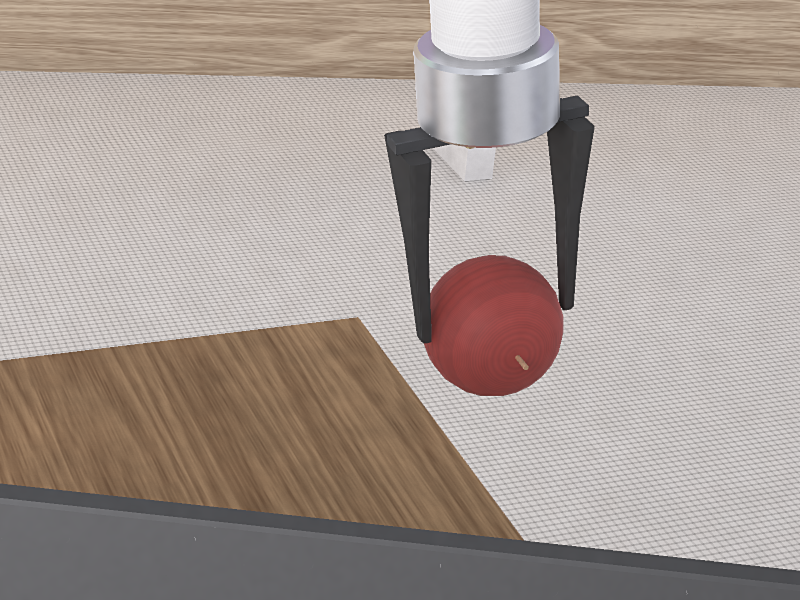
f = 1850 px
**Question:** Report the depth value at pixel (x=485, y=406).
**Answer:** Around 9.3 feet

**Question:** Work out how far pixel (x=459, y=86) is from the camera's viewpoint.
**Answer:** Around 2.6 feet

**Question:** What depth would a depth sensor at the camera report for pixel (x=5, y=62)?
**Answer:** Around 12.6 feet

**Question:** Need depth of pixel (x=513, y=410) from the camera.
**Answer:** Around 9.3 feet

